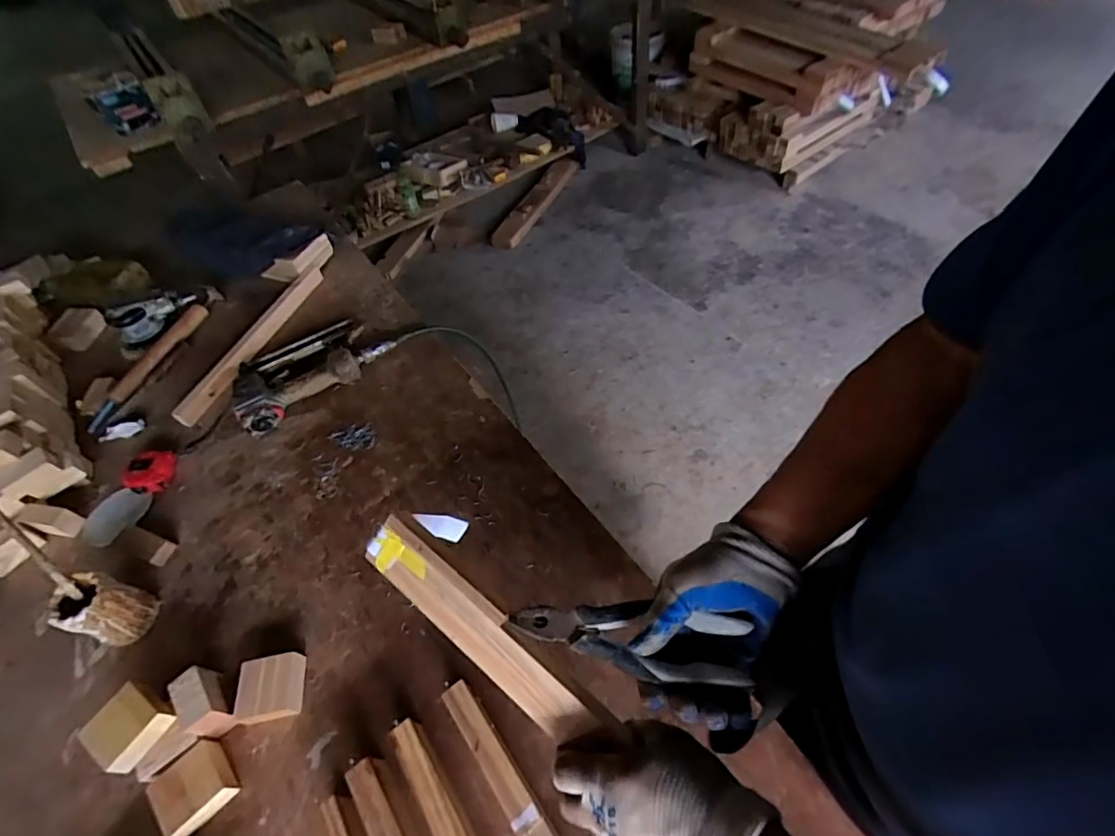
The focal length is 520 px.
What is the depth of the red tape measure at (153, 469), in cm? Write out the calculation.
Edges: (122, 475), (175, 475)
True size ~ 8.1 cm
Size in pixels = 175 - 122 = 53 px
Depth = focal length * true size / size in pixels = 520 * 8.1 / 53 = 79.5 cm
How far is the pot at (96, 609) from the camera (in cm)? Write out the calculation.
Edges: (53, 593), (153, 625)
True size ~ 12.8 cm
Size in pixels = sqrt((153 - 53)**2 + (625 - 593)**2) = 105 px
Depth = focal length * true size / size in pixels = 520 * 12.8 / 105 = 63.4 cm
